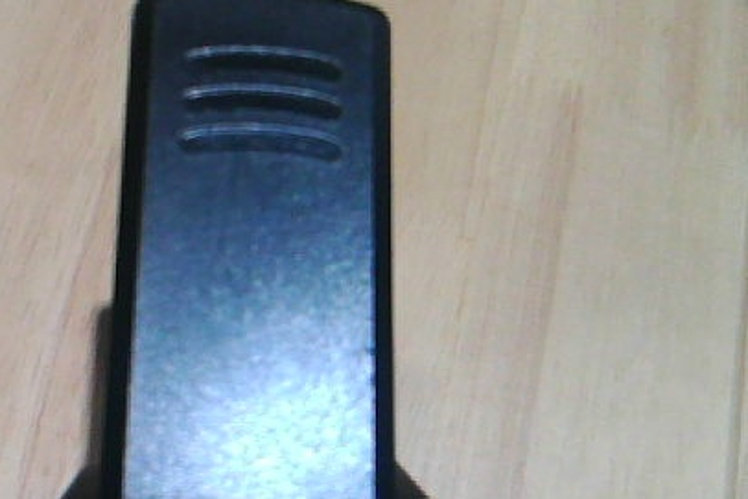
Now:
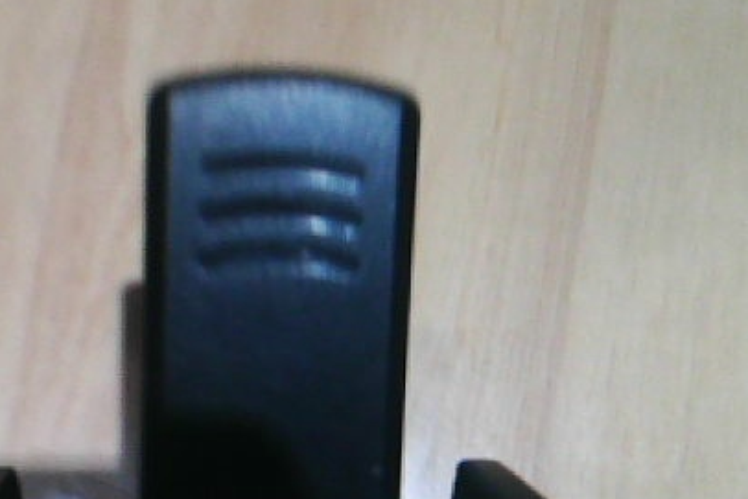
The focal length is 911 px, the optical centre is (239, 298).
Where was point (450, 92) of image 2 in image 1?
[418, 278]
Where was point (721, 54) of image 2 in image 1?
[661, 255]
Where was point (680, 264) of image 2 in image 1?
[625, 446]
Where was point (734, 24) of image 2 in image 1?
[673, 229]
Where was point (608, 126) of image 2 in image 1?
[560, 315]
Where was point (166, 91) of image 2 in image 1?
moved
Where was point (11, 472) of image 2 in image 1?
on the gripper
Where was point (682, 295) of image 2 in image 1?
[627, 476]
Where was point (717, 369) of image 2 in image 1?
out of view
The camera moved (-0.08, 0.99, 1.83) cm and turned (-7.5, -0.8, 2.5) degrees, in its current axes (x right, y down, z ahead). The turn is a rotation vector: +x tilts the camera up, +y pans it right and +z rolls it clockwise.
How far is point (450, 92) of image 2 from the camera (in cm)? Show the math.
In image 1: (418, 278)
Lens distortion: small
Corrected for the turn = (418, 278) rotated by (7.5, 0.8, -2.5) degrees = (430, 149)
Disparity in y = 149 − 92 = 57 px
Pixels from centre = 149 − 298 = -149 px
Depth = (focal length × move down − pixels from centre × move ahead) ÷ disparity = (911 × 0.99 − (-149) × 1.83) ÷ 57 = (901.89 − (-272.67)) ÷ 57 = 1174.56 ÷ 57 = 20.6 cm
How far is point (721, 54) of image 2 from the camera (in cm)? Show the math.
In image 1: (661, 255)
Lens distortion: small
Corrected for the turn = (661, 255) rotated by (7.5, 0.8, -2.5) degrees = (679, 114)
Disparity in y = 114 − 54 = 60 px
Pixels from centre = 114 − 298 = -184 px
Depth = (focal length × move down − pixels from centre × move ahead) ÷ disparity = (911 × 0.99 − (-184) × 1.83) ÷ 60 = (901.89 − (-336.72)) ÷ 60 = 1238.61 ÷ 60 = 20.6 cm
